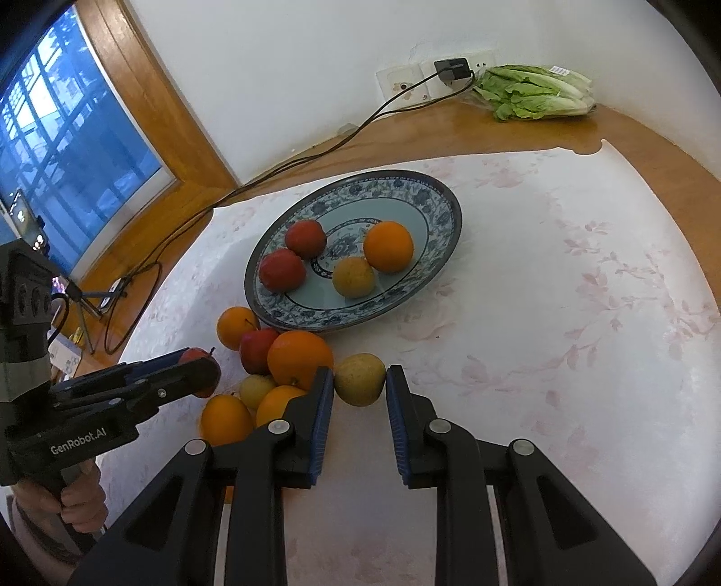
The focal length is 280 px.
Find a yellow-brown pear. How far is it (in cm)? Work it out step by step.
Location: (360, 379)
Edges: (360, 353), (360, 407)
Size in the image = 407 - 353 = 54 px
Physical size ≈ 2.4 cm
Depth = focal length × physical size / size in the image = 280 × 2.4 / 54 = 12.4 cm
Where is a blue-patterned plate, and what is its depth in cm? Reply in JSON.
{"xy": [442, 199], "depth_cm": 19.1}
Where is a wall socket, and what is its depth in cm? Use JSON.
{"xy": [438, 89], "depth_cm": 40.5}
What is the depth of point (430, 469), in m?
0.06
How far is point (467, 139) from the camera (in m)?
0.29
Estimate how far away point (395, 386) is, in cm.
10.1
